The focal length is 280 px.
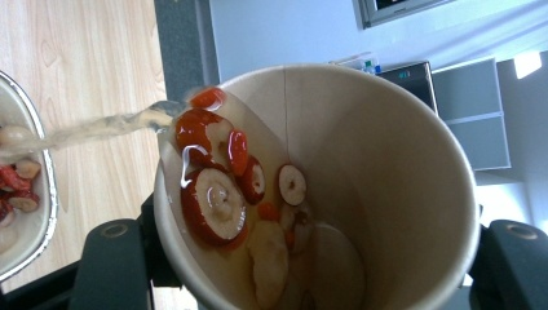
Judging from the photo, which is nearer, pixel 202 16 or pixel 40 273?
pixel 40 273

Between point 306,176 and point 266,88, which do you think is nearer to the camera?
point 266,88

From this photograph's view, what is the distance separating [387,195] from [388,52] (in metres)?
1.488

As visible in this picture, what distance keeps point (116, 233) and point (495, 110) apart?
224.6 centimetres

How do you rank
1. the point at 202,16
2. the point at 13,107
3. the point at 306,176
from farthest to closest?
the point at 202,16 → the point at 13,107 → the point at 306,176

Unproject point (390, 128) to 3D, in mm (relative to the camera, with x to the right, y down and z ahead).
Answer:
(40, -9, 95)

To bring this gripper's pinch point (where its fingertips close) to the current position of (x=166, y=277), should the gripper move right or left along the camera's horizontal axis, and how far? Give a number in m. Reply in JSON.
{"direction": "left", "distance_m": 0.036}

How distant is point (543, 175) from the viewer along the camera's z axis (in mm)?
2121

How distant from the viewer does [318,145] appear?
0.419 feet

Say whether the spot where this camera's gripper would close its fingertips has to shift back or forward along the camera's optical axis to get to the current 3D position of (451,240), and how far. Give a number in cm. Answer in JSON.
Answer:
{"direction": "back", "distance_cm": 4.4}

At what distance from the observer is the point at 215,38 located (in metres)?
1.670

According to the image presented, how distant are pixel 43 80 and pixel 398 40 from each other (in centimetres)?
135.4

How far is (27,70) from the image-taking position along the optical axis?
0.309 metres

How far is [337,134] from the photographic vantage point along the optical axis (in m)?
0.119

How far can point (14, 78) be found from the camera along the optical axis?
0.974ft

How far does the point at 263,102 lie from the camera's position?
10.6cm

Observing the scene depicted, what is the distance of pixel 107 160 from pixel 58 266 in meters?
0.136

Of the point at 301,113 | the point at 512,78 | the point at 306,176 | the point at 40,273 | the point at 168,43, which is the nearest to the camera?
the point at 301,113

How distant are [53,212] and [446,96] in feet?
7.085

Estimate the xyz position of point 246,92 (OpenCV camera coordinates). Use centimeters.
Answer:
(-0.9, -2.2, 9.7)

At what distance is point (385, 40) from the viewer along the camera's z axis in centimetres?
131.5

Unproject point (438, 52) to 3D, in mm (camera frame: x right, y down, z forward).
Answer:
(899, -557, 1514)

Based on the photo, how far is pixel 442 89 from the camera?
186.5 cm

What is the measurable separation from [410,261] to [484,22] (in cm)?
158.6

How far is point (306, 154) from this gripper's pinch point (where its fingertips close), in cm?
2.2

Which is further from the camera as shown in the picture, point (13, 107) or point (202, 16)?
point (202, 16)

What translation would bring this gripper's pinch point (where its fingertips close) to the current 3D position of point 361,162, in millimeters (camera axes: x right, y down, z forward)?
(28, -4, 4)
